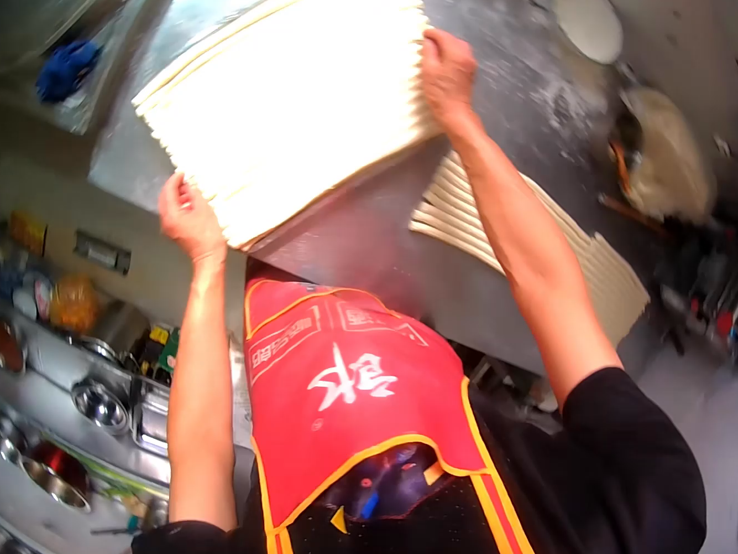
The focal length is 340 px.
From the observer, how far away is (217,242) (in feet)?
1.391

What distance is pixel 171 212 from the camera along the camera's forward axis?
0.385m

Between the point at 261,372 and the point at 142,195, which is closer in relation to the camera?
the point at 261,372

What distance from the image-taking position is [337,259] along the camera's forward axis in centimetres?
60.3

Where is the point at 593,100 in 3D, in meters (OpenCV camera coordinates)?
(0.463, -0.376, 0.522)

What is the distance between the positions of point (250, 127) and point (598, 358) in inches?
19.59

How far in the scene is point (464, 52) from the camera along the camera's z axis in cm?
37.2

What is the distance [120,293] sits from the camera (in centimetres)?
126.5

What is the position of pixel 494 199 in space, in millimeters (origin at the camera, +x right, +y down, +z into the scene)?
(145, -91, 369)

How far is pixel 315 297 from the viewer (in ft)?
1.677

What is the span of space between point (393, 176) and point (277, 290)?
269mm

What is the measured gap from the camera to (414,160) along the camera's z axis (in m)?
0.511

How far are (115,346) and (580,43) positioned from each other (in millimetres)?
1667

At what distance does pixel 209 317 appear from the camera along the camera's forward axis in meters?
0.398

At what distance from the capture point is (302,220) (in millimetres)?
520

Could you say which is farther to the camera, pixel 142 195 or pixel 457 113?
pixel 142 195

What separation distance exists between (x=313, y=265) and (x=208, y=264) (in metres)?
0.217

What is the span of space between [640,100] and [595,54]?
0.151 meters

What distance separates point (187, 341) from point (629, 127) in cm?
88.1

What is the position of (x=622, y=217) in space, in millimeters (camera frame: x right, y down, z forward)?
(617, -153, 650)
